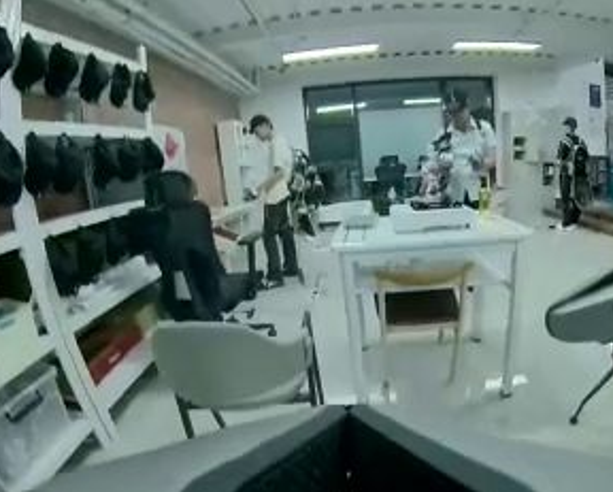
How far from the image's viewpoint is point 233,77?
12.868 feet

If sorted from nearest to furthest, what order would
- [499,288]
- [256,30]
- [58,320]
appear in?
[58,320] < [499,288] < [256,30]

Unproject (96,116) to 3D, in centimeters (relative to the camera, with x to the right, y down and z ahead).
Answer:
(-137.5, -83.5, 183.4)

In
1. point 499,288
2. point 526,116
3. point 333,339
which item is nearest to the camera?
point 333,339

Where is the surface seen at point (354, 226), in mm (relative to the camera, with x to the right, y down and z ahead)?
(225, -90, 1497)

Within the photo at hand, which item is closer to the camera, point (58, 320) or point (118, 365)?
point (58, 320)

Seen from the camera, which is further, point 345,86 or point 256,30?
point 345,86

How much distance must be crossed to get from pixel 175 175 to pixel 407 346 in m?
1.57

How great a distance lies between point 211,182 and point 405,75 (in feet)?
10.01

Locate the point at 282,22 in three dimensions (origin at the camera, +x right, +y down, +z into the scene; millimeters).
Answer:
(-311, -2500, 3171)

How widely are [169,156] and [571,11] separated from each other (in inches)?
175.19

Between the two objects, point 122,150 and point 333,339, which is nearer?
point 122,150

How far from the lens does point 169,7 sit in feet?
8.55

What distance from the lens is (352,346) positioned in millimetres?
1315

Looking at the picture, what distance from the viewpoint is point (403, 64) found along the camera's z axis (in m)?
4.06

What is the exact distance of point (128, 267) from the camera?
182.9 centimetres

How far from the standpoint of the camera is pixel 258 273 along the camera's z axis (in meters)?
2.08

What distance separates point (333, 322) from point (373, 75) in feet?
11.92

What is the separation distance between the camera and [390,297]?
143.5 cm

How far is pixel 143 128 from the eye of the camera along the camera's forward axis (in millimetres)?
1836

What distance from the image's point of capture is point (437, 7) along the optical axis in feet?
9.33

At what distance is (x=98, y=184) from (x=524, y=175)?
514.3 cm

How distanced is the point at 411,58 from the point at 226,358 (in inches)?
185.16
